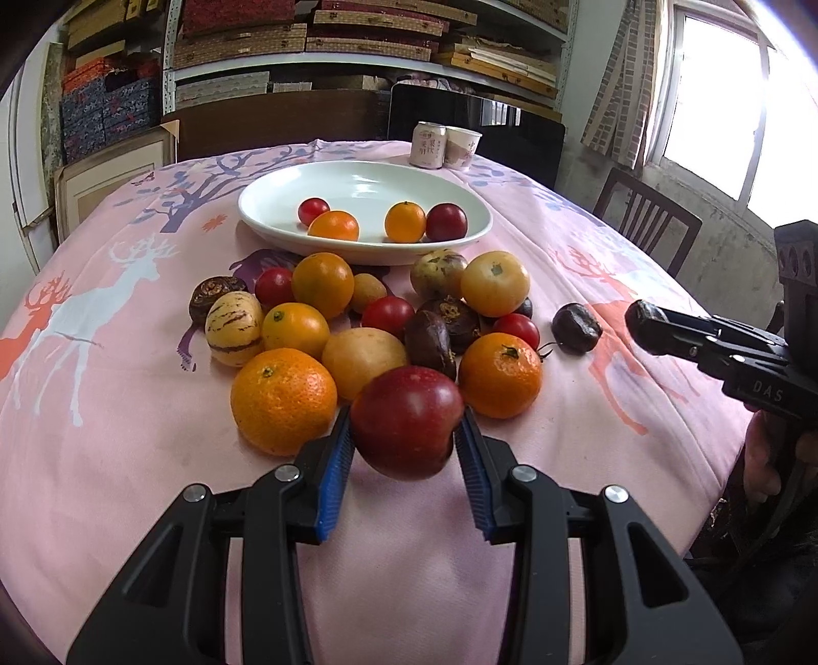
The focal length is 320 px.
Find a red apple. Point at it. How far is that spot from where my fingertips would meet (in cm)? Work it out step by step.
Where the fingertips would meet: at (403, 419), depth ≈ 13.1 cm
Red apple: at (406, 421), depth ≈ 9.5 cm
Forward = object depth - fingertip depth = 9.5 - 13.1 = -3.6 cm
Right of the fingertips ≈ 0.1 cm
Down from the fingertips ≈ -0.9 cm
Straight-line distance = √(forward² + right² + down²) = √((-3.6)² + 0.1² + (-0.9)²) = 3.7 cm
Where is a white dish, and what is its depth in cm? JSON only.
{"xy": [357, 179], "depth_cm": 37.5}
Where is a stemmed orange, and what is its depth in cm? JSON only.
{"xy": [500, 374], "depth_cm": 14.1}
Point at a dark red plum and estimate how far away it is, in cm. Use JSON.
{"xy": [446, 222], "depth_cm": 26.0}
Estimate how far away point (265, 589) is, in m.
0.039
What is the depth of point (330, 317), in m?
0.181
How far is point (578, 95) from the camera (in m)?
1.147
